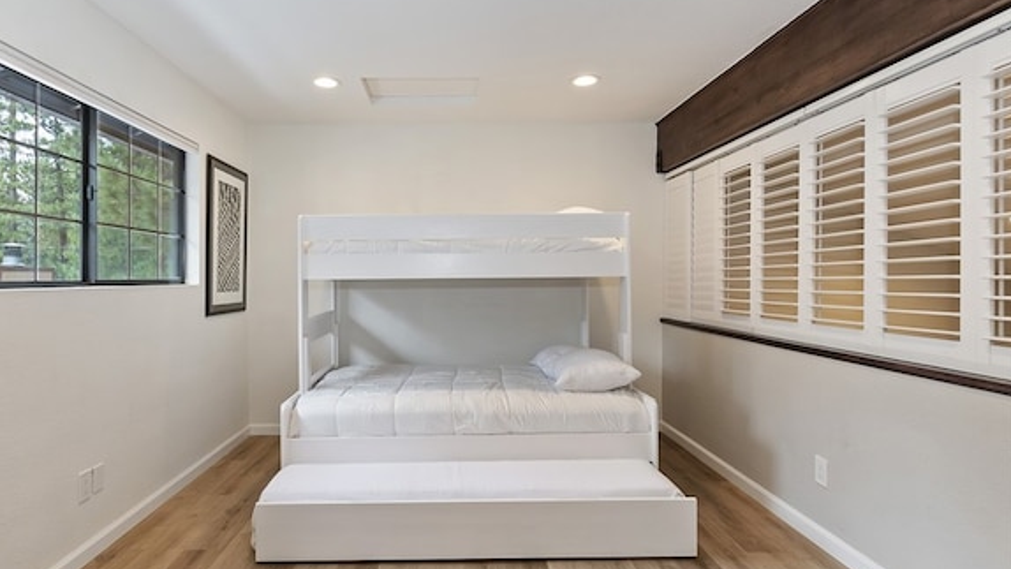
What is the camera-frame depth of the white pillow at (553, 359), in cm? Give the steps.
Edges: (567, 344), (545, 375)
Actual size parallel to the image plane ~ 23.1 cm
Apparent size = sqrt((567 - 545)**2 + (375 - 344)**2) = 38 px
Focal length ~ 530 px
Depth = focal length * actual size / apparent size = 530 * 23.1 / 38 = 322.2 cm
